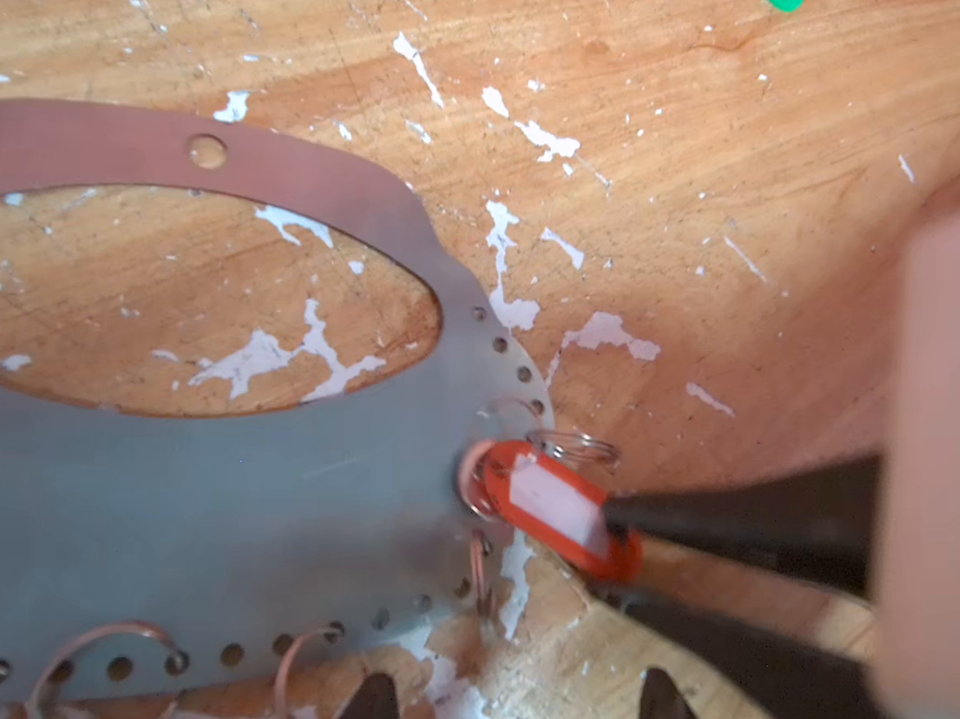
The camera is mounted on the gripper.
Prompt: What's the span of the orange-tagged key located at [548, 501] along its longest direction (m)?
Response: about 0.049 metres

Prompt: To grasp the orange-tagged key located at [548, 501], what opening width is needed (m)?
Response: about 0.018 metres

